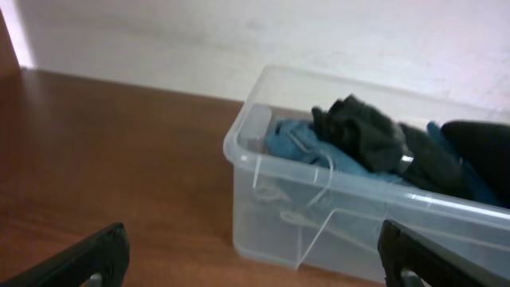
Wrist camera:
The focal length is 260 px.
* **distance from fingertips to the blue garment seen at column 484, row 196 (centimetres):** 26.8
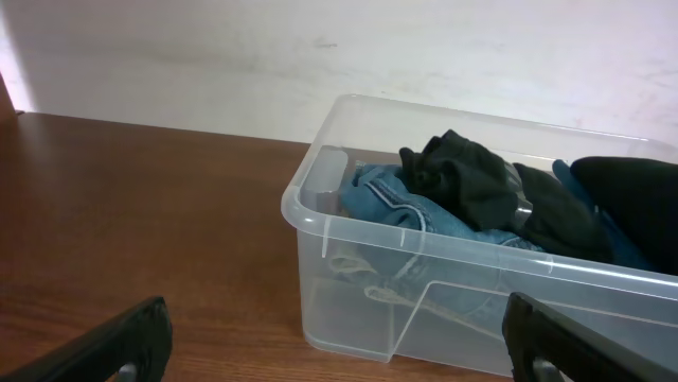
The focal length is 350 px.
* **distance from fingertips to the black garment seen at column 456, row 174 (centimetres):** 18.6
